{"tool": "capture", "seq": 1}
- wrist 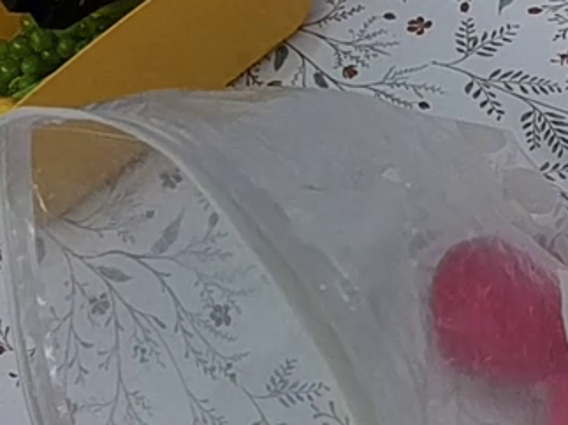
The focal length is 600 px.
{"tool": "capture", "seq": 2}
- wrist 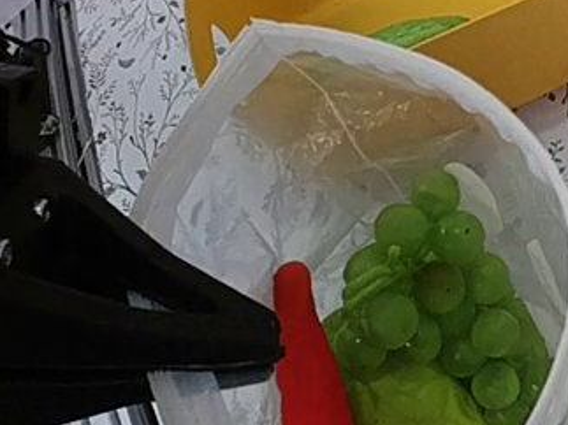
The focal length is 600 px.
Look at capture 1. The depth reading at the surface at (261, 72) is 0.418 meters.
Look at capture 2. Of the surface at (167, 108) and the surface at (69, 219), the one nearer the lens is the surface at (69, 219).
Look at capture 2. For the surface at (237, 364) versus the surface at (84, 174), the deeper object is the surface at (84, 174).
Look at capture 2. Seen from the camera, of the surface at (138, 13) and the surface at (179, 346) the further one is the surface at (138, 13).
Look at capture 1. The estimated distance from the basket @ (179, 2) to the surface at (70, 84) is 0.076 meters.
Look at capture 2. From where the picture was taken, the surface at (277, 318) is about 0.137 meters away.
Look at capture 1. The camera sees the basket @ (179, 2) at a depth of 0.323 meters.
